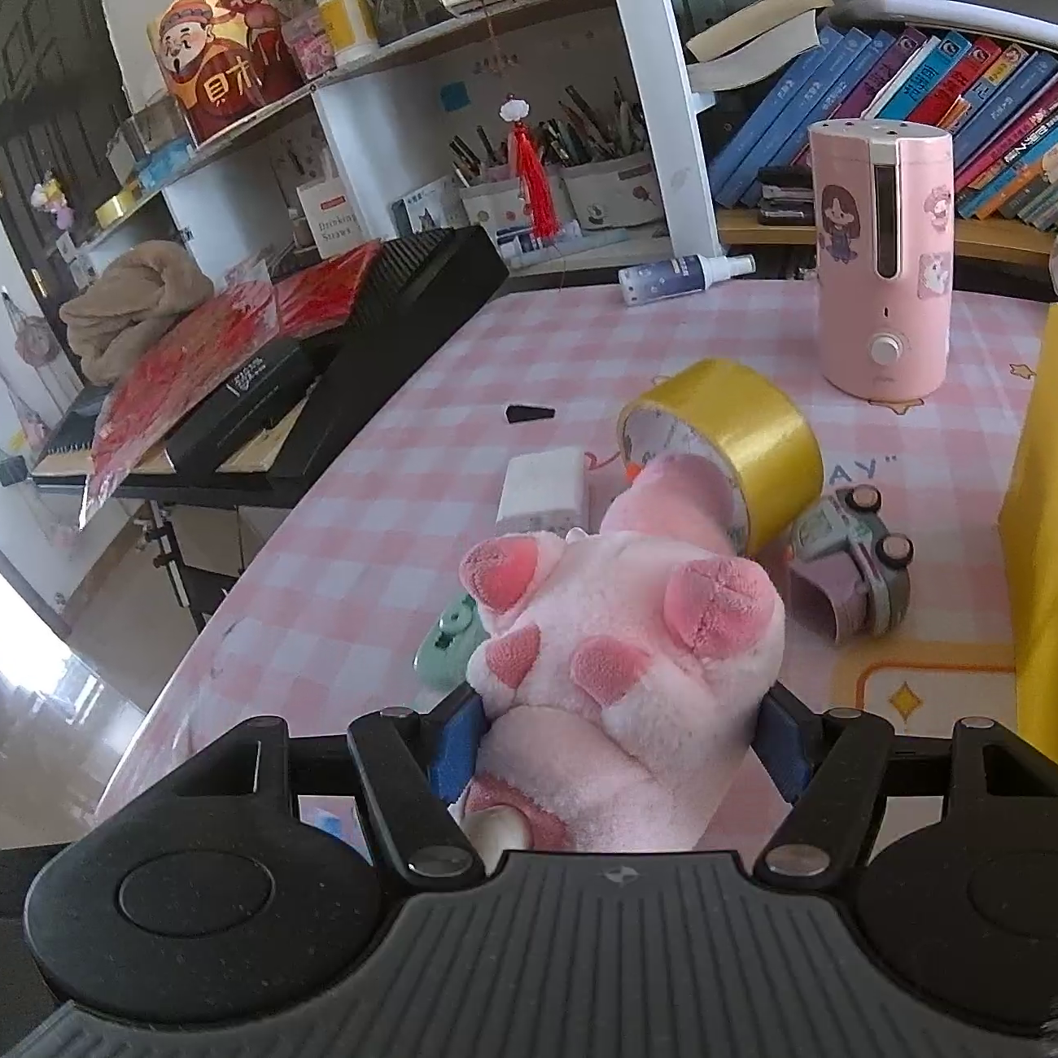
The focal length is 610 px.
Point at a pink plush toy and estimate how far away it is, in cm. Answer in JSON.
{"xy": [628, 666], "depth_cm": 11.0}
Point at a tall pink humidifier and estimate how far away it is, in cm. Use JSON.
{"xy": [881, 177], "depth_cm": 24.3}
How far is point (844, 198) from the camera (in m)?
0.269
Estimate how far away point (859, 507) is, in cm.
23.1
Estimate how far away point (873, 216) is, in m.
0.261
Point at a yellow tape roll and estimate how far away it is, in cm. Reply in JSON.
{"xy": [719, 409], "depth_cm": 23.4}
